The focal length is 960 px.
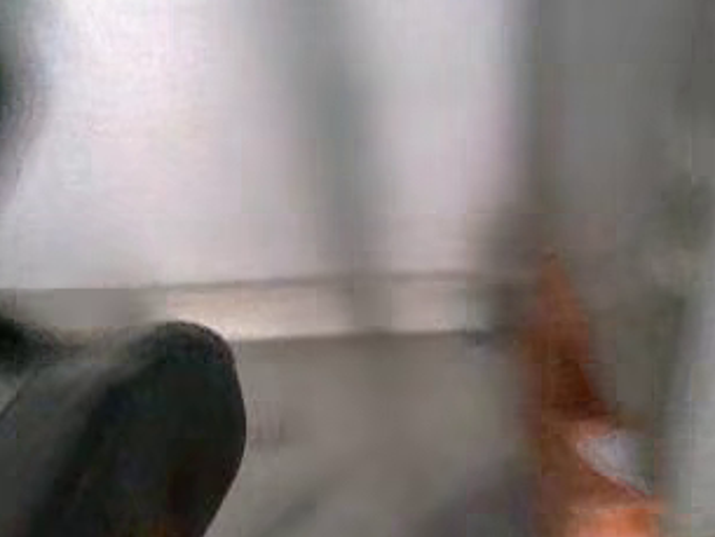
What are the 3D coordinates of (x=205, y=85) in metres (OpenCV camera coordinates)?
(-0.140, -0.170, 0.932)

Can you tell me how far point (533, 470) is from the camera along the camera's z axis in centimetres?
92.9

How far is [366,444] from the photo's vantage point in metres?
0.982

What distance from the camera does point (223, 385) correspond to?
10.2 cm

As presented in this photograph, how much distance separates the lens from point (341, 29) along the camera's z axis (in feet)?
2.968

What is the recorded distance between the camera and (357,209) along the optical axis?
3.320ft

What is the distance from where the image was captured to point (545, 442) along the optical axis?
0.894 meters

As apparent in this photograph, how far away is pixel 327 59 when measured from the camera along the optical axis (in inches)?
36.18

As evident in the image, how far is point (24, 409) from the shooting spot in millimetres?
79

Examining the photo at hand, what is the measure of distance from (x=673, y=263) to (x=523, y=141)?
1.425ft

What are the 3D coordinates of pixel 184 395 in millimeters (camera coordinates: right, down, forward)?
(-16, 12, 89)

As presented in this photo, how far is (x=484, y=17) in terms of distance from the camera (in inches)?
35.40

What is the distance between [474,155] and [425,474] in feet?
1.070

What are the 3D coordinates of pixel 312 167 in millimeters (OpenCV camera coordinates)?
(-43, -100, 982)

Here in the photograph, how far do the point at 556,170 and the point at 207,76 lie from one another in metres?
0.338

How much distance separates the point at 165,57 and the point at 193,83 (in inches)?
1.32

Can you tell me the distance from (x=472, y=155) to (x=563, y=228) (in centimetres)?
17.9
